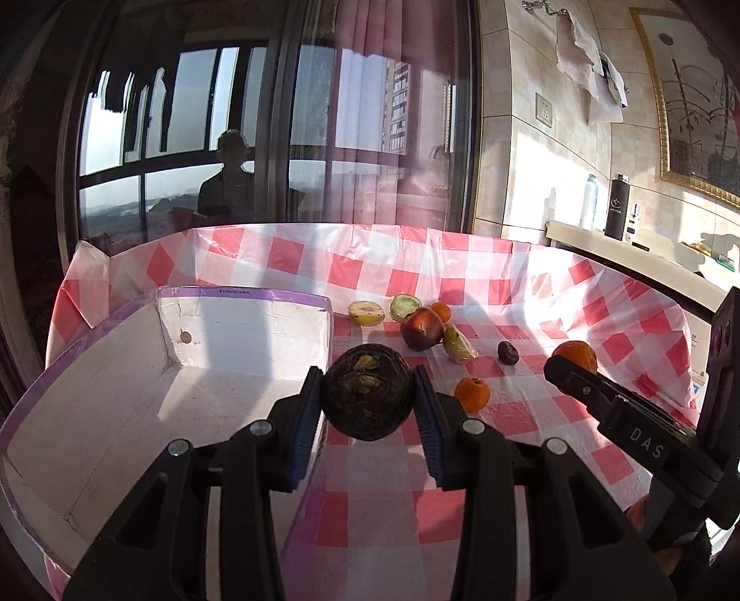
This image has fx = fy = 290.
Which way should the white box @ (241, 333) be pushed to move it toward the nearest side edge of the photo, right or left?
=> Left.
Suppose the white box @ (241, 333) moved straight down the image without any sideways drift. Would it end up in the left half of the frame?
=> Yes.
